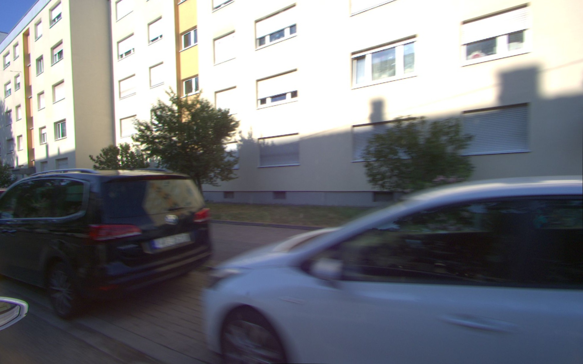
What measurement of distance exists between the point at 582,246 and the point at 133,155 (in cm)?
2018

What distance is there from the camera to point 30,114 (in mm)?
27379

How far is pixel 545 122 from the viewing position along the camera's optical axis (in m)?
8.45

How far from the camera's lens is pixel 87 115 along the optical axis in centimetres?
2165

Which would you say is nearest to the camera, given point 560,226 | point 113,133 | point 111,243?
point 560,226

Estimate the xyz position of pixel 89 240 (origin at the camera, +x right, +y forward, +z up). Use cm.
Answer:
(-219, 322, -55)

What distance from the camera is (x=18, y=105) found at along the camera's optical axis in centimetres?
2893

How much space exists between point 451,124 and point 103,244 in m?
9.98

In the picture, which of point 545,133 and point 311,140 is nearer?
point 545,133

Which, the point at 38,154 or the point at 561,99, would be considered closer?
the point at 561,99

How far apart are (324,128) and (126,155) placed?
1304 cm

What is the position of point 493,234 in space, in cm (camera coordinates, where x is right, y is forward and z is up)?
(172, 254, -39)

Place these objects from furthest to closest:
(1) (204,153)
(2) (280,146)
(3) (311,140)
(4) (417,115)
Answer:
(2) (280,146) > (3) (311,140) > (1) (204,153) > (4) (417,115)

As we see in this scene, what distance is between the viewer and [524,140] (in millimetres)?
8811

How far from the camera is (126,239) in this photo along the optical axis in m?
3.39

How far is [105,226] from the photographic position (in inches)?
127

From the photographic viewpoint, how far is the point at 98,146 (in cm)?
2226

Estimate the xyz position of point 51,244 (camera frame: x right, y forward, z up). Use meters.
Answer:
(-2.85, 3.52, -0.65)

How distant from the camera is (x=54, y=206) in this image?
3.59m

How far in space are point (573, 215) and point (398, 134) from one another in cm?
836

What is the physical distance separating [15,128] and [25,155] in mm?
3987

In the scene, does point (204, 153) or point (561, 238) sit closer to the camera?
point (561, 238)

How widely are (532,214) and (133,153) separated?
2021cm
